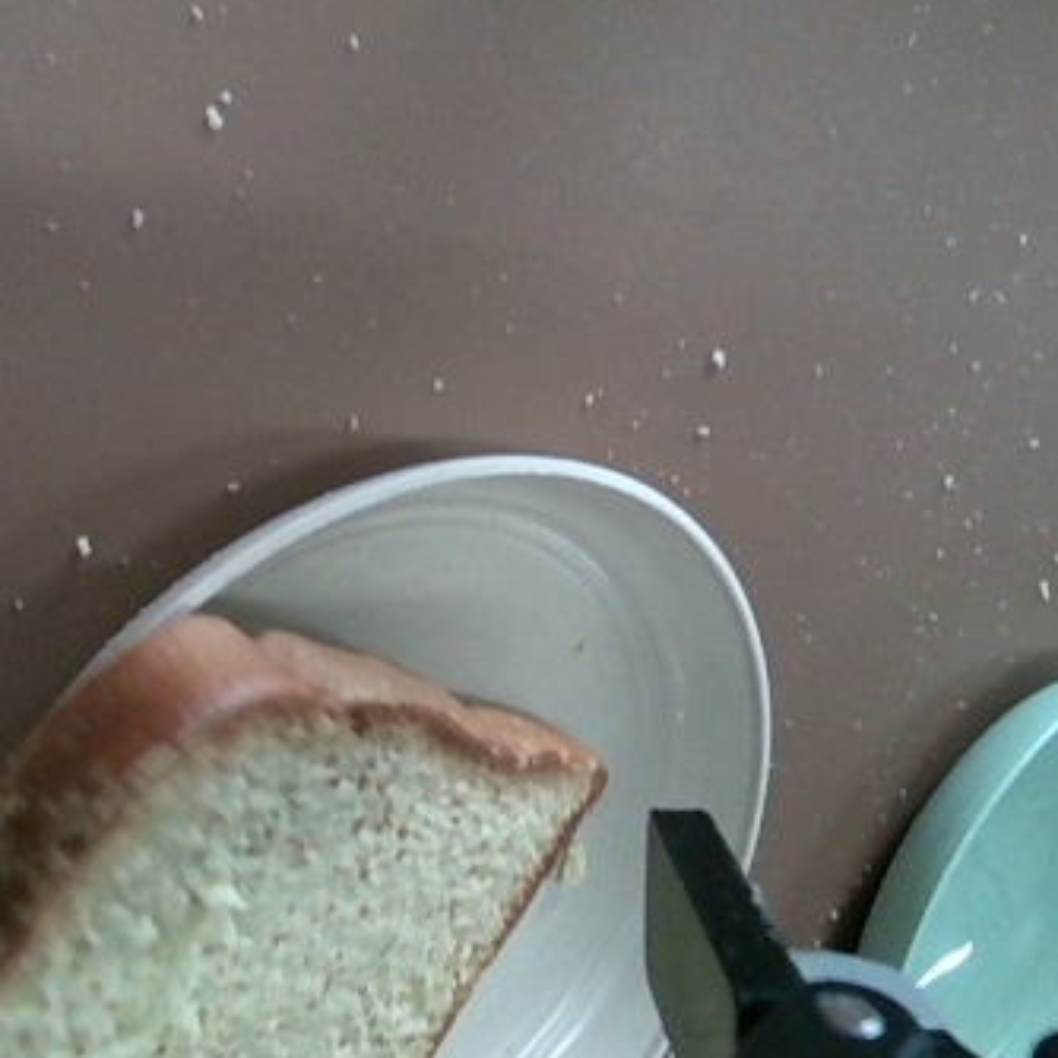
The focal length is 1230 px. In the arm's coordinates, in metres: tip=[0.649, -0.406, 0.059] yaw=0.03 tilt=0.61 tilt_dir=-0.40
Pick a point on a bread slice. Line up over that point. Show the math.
Bread slice: at (245, 872)
Spot straight below the gripper: (214, 749)
Gap right in the picture ~ 0.003 m
Gap up in the picture ~ -0.025 m
Picture right, in the arm's axes = (cos(yaw), sin(yaw)) = (cos(0.03), sin(0.03)) = (1.000, 0.030)
Picture up, in the arm's axes = (-sin(yaw), cos(yaw)) = (-0.030, 1.000)
Move = gap right * picture right + gap up * picture up = 0.003 * (1.000, 0.030) + (-0.025) * (-0.030, 1.000) = (0.004, -0.025) m
Goal = tip + move = (0.649, -0.406) + (0.004, -0.025) = (0.653, -0.431) m
Length of the move = sqrt(0.004**2 + (-0.025)**2) = 0.025 m
Lined up already (within 0.02 m)? 0.025 >= 0.02, so no
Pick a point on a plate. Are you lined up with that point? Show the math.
Plate: at (540, 587)
Spot straight below the gripper: (214, 749)
Gap right in the picture ~ 0.095 m
Gap up in the picture ~ -0.020 m, after correcting for the viewing angle (in raw pixels, the point is above the landing spot)
Picture right, in the arm's axes = (cos(yaw), sin(yaw)) = (cos(0.03), sin(0.03)) = (1.000, 0.030)
Picture up, in the arm's axes = (-sin(yaw), cos(yaw)) = (-0.030, 1.000)
Move = gap right * picture right + gap up * picture up = 0.095 * (1.000, 0.030) + (-0.020) * (-0.030, 1.000) = (0.096, -0.017) m
Goal = tip + move = (0.649, -0.406) + (0.096, -0.017) = (0.745, -0.423) m
Length of the move = sqrt(0.096**2 + (-0.017)**2) = 0.097 m
Lined up (within 0.02 m)? 0.097 >= 0.02, so no
